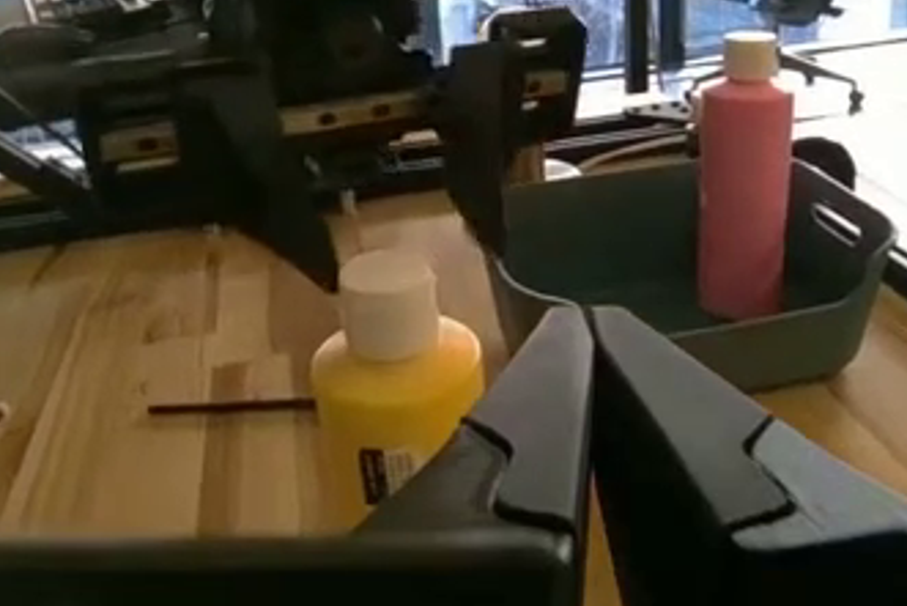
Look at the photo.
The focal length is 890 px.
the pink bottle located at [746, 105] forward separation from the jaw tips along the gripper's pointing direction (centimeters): 35.7
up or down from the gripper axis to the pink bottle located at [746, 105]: down
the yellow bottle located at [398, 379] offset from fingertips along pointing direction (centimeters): 11.3
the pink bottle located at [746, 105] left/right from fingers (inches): 4.3 right
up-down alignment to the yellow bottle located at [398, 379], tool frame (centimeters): 8.0 down
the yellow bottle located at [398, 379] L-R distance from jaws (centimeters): 4.3 left
